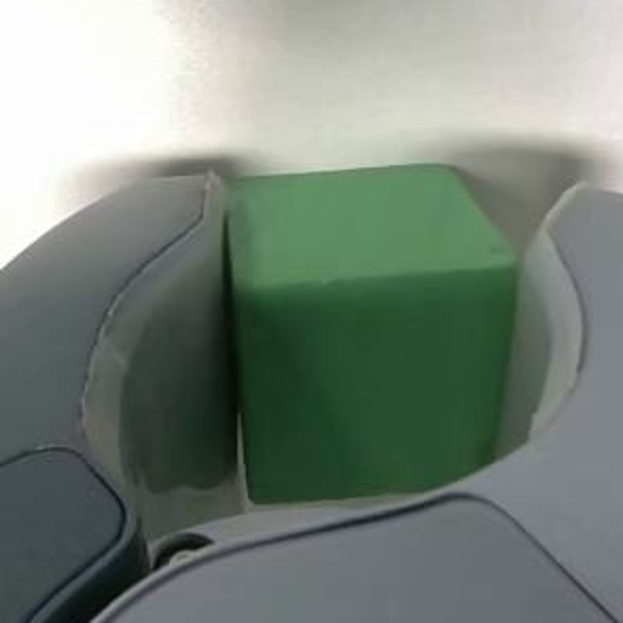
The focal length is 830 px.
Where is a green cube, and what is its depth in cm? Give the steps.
Location: (374, 276)
Opposite edges: (238, 342), (510, 322)
Size in the image = √((510 − 238)² + (342 − 322)²) = 273 px
True size ≈ 3.7 cm
Distance = focal length × true size / size in the image = 830 × 3.7 / 273 = 11.2 cm
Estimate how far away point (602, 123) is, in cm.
14.5
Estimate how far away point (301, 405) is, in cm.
11.7
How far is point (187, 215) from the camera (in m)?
0.111
